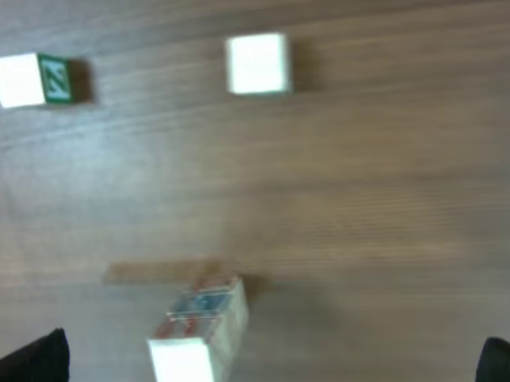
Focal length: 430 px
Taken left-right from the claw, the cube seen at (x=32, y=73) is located 149mm to the left.
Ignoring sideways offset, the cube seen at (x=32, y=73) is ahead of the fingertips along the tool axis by 194mm.
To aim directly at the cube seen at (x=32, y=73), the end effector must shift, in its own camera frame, up.
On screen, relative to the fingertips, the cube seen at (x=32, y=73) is higher.
